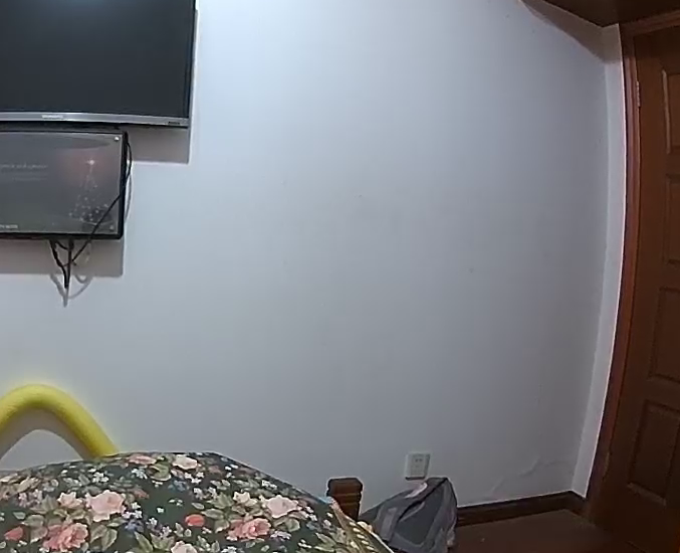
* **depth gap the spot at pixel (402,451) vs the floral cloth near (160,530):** 131 cm
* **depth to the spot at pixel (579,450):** 245 cm
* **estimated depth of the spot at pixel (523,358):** 226 cm
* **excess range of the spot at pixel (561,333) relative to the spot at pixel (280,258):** 52 cm
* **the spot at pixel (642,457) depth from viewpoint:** 212 cm
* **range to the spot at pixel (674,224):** 209 cm
